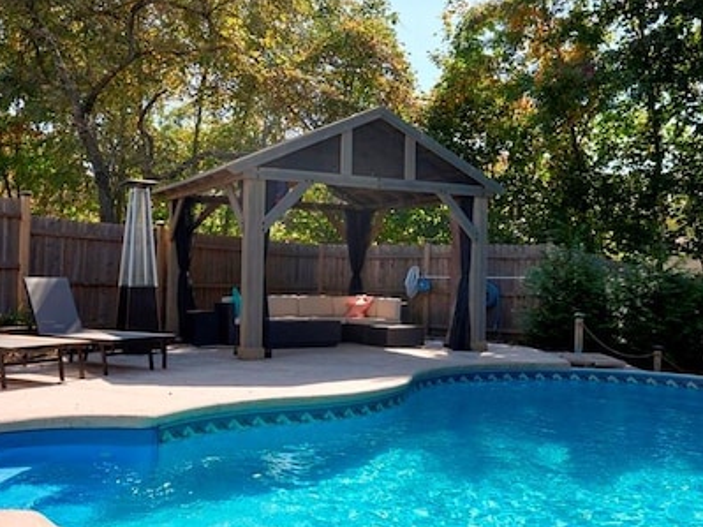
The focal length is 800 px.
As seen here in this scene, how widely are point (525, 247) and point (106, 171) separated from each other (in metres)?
9.46

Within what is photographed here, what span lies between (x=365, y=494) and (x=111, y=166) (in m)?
15.6

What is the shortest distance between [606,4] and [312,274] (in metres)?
8.40

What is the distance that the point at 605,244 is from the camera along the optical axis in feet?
60.6

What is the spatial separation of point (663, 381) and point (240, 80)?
11.3m

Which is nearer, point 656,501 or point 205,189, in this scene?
point 656,501

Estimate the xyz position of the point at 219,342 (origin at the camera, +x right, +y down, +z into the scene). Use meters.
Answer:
(-2.16, 1.29, 12.95)

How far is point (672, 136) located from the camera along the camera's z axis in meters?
17.7

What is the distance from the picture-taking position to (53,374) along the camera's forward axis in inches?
348

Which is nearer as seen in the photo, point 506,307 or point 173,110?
point 506,307

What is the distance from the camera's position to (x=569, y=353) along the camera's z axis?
41.5ft

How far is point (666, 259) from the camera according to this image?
14.5 metres

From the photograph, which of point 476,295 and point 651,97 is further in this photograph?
point 651,97

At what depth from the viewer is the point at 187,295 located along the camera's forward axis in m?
13.1

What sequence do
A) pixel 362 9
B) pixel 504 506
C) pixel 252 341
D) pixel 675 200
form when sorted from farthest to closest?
pixel 362 9 > pixel 675 200 > pixel 252 341 > pixel 504 506

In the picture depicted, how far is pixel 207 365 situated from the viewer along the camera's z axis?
32.6ft

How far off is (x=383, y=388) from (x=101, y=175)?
452 inches

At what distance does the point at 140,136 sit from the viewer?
20.4 metres

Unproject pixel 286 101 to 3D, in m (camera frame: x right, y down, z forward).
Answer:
(-1.46, -3.63, 17.83)

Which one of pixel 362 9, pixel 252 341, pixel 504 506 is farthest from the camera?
pixel 362 9

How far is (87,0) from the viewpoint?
52.7 feet

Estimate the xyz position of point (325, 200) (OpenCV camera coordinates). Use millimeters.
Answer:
(-782, -1861, 23434)

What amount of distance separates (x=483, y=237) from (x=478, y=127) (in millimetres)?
7457
